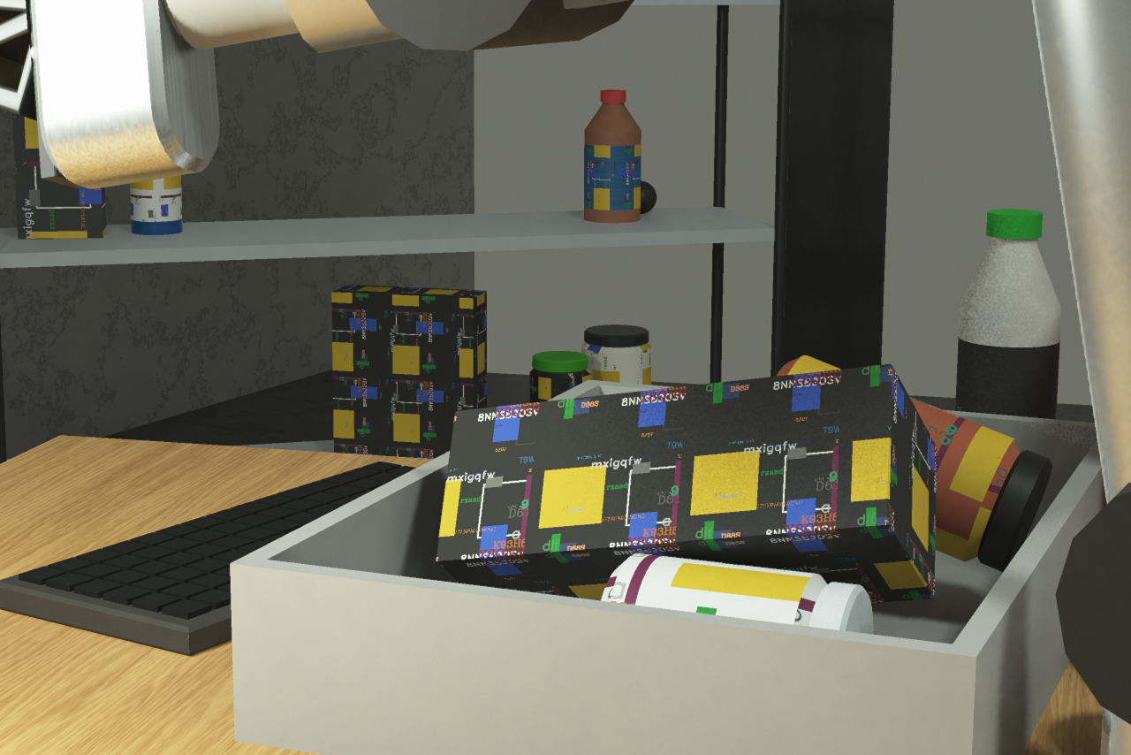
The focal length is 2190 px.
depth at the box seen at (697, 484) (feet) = 3.1
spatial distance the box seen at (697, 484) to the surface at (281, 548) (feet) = 0.6
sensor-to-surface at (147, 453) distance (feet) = 4.5
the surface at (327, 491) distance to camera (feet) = 4.0
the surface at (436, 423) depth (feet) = 8.2
